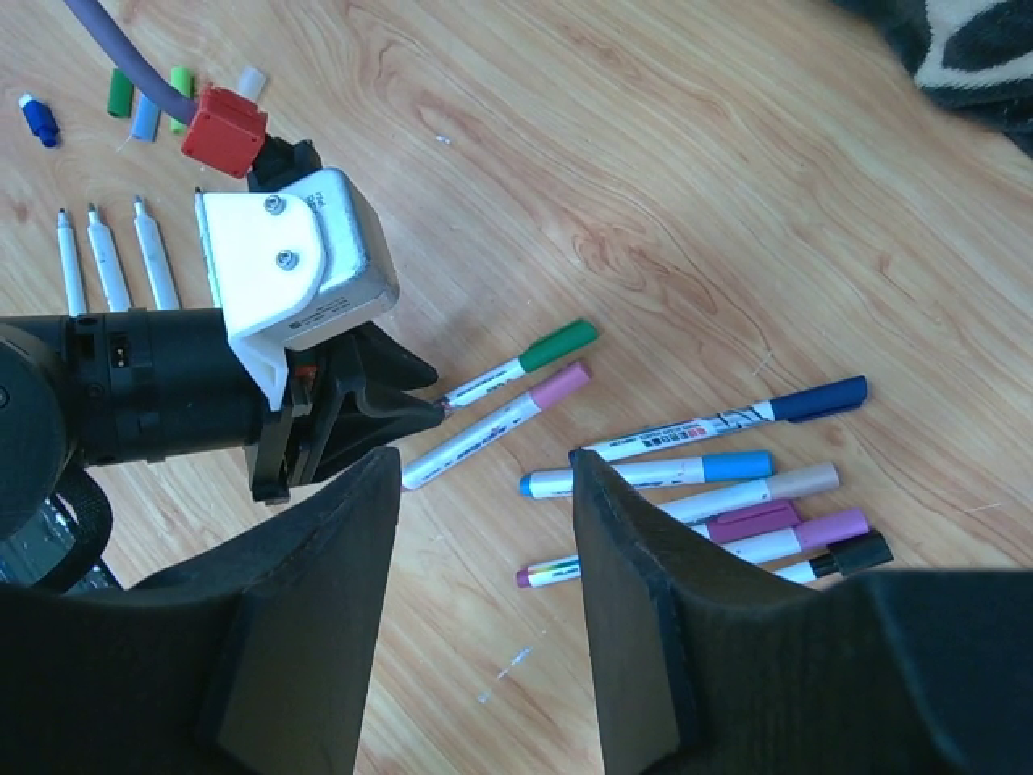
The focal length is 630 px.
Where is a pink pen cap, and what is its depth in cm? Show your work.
Position in the image: (572, 378)
Edges: (535, 401), (586, 368)
Span in the image = sqrt((586 - 535)^2 + (401 - 368)^2) = 61 px
Actual span ≈ 3.1 cm
Depth = focal length * actual span / span in the image = 630 * 3.1 / 61 = 32.0 cm
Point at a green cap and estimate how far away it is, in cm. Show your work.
Position in the image: (575, 335)
Edges: (520, 363), (593, 326)
Span in the image = sqrt((593 - 520)^2 + (363 - 326)^2) = 82 px
Actual span ≈ 4.2 cm
Depth = focal length * actual span / span in the image = 630 * 4.2 / 82 = 32.3 cm
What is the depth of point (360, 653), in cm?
11.3
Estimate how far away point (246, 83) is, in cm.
38.9
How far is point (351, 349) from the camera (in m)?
0.230
